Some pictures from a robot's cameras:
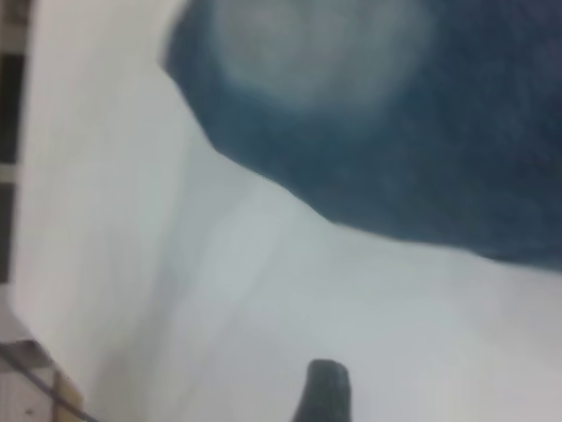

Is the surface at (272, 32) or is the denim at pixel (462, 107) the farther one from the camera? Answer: the surface at (272, 32)
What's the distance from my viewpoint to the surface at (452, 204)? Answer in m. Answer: 0.273 m
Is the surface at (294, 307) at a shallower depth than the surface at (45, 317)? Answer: yes
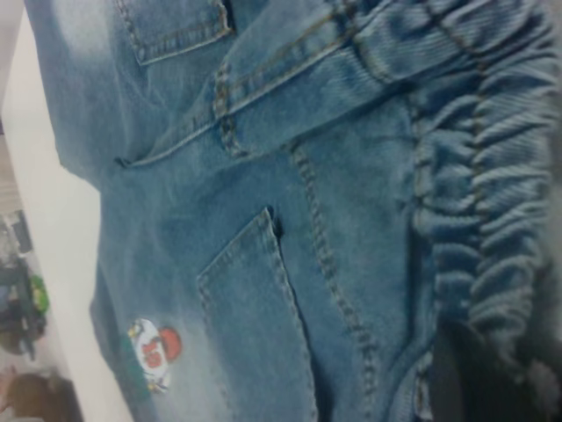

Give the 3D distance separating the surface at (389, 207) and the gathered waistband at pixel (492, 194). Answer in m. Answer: 0.040 m
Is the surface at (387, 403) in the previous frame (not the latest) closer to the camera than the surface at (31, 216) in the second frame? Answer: yes
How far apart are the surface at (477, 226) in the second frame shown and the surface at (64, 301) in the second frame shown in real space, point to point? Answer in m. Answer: 0.692 m
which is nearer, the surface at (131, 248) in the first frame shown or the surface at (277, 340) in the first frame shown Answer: the surface at (277, 340) in the first frame shown
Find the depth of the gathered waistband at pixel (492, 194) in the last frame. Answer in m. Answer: 0.148 m
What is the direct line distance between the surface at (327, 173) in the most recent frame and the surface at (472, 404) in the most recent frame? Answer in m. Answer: 0.127 m
